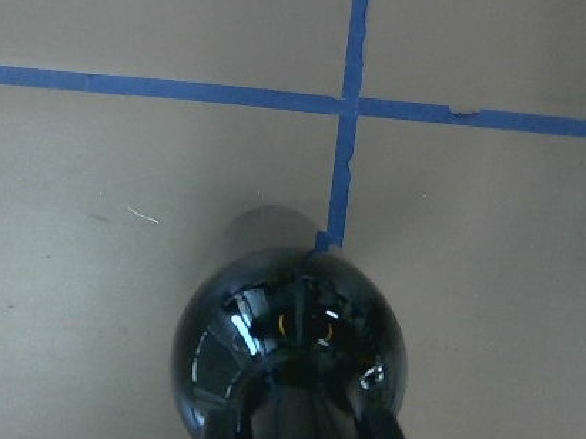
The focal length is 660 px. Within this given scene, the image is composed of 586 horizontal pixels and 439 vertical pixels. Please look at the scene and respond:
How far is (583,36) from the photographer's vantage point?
0.367 m

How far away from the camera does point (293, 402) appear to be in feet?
0.512

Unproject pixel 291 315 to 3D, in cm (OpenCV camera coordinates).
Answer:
(-0.1, 2.8, 19.2)

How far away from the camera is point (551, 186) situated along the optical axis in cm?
37.3

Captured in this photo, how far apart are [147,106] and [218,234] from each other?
80 millimetres

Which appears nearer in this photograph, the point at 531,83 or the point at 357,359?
the point at 357,359

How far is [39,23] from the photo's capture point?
346 mm

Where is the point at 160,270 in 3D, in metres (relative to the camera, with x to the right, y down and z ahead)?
(-0.074, 0.028, 0.362)

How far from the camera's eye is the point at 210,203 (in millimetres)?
361

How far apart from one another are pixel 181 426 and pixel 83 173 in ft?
0.501

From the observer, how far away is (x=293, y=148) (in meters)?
0.361

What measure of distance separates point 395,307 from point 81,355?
0.178 meters

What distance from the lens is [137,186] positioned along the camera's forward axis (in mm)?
357

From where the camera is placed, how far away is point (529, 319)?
379 mm

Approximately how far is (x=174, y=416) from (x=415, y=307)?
0.489ft

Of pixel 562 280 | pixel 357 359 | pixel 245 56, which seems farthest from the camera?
pixel 562 280

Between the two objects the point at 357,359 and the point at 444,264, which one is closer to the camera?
the point at 357,359

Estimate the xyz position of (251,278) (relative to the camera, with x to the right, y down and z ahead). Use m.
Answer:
(-0.013, 0.018, 0.202)

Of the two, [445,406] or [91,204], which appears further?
[445,406]

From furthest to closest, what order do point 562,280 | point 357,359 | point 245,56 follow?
point 562,280 > point 245,56 > point 357,359

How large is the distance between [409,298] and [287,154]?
0.106 m

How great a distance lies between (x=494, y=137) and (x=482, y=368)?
0.129 m

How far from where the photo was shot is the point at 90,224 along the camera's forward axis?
0.357m
